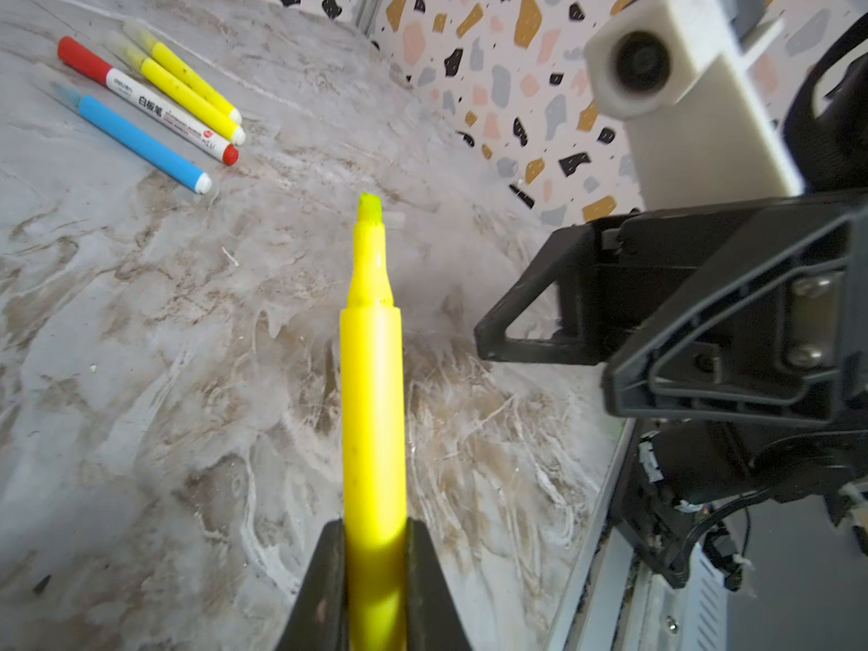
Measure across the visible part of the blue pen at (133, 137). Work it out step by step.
Actual size ≈ 15.0 cm
Opposite edges: (34, 70), (209, 188)
Size in pixels = √((209 − 34)² + (188 − 70)²) = 211 px
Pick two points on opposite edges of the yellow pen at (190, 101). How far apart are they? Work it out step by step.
Actual size ≈ 15.0 cm
Opposite edges: (108, 37), (243, 142)
Size in pixels = √((243 − 108)² + (142 − 37)²) = 171 px
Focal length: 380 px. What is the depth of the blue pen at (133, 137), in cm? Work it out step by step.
Depth = focal length × actual size ÷ size in pixels = 380 × 15.0 ÷ 211 = 27.0 cm
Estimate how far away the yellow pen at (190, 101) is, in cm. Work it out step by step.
Depth = focal length × actual size ÷ size in pixels = 380 × 15.0 ÷ 171 = 33.3 cm
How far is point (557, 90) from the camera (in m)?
0.580
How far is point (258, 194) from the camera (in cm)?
31.9
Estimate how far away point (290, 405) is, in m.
0.231
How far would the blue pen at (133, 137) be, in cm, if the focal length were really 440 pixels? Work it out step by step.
Depth = focal length × actual size ÷ size in pixels = 440 × 15.0 ÷ 211 = 31.3 cm
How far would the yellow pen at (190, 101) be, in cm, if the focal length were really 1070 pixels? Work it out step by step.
Depth = focal length × actual size ÷ size in pixels = 1070 × 15.0 ÷ 171 = 93.9 cm
